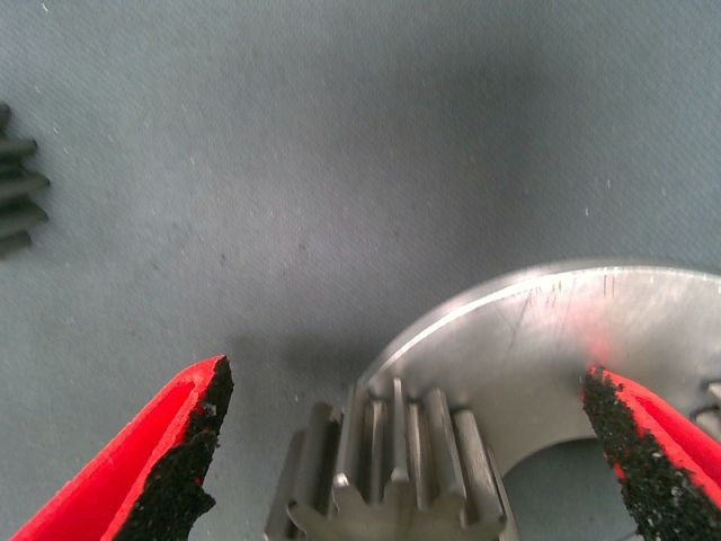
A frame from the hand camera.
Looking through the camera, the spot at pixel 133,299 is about 110 mm away.
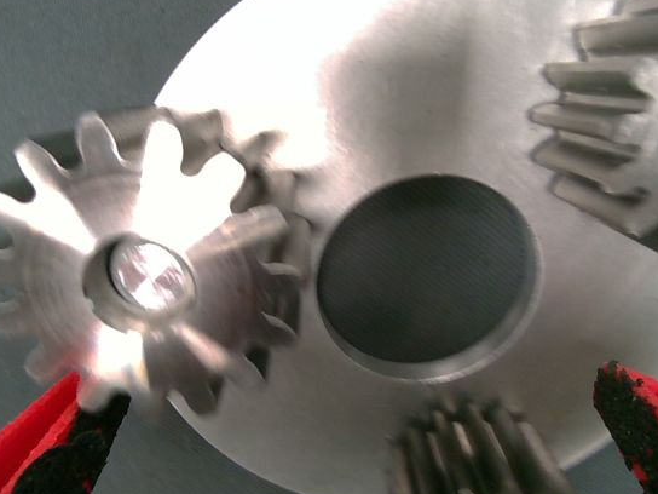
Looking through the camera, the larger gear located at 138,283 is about 72 mm away.
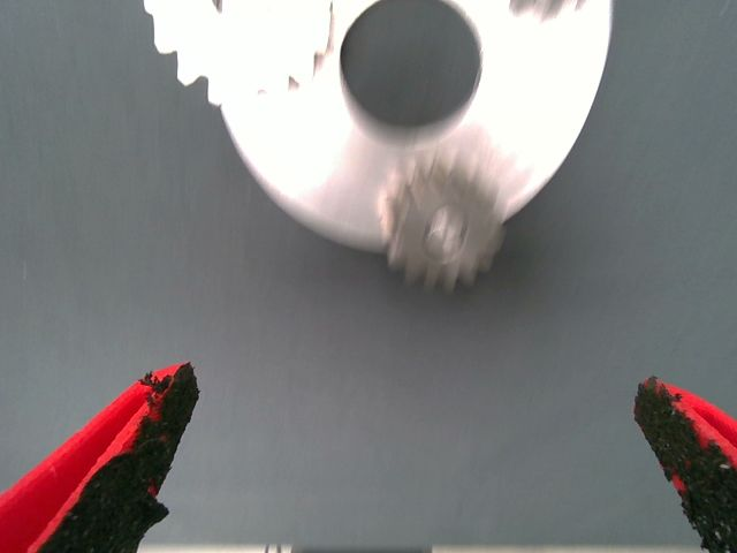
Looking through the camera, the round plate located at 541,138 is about 173 mm away.
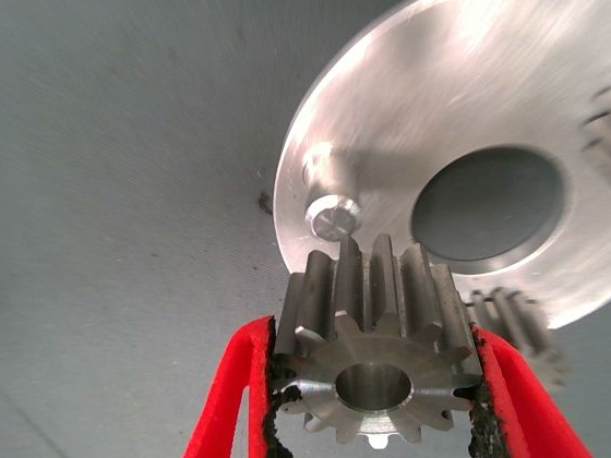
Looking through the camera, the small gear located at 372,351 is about 78 mm away.
